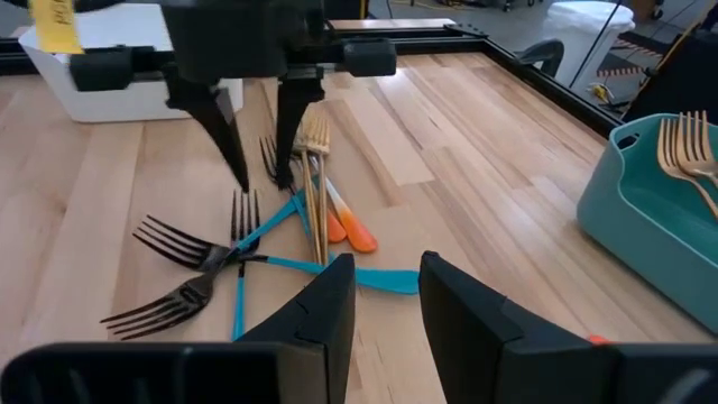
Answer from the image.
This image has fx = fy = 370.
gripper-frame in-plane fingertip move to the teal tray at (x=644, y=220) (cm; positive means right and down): 19.4, 4.5
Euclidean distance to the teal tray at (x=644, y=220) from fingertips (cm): 24.4
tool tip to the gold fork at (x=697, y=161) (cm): 35.2
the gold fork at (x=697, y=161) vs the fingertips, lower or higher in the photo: higher
